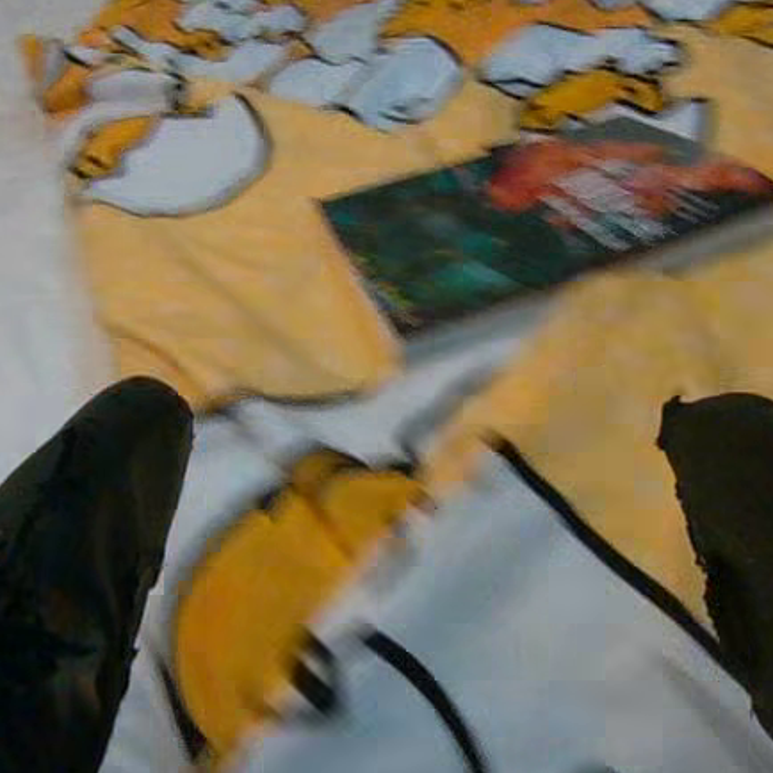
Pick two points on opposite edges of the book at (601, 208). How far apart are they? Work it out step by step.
Real size: about 18.8 cm
Endpoints: (362, 282), (743, 165)
Size in pixels = sqrt((743 - 362)^2 + (282 - 165)^2) = 399 px
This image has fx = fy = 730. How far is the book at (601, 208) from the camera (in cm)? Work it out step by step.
Distance from the camera = focal length * real size / size in pixels = 730 * 18.8 / 399 = 34.4 cm
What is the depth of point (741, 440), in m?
0.09
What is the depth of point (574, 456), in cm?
23.2
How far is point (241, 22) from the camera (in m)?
0.69
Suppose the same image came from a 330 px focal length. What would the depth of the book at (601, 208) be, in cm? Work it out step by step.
Distance from the camera = focal length * real size / size in pixels = 330 * 18.8 / 399 = 15.5 cm
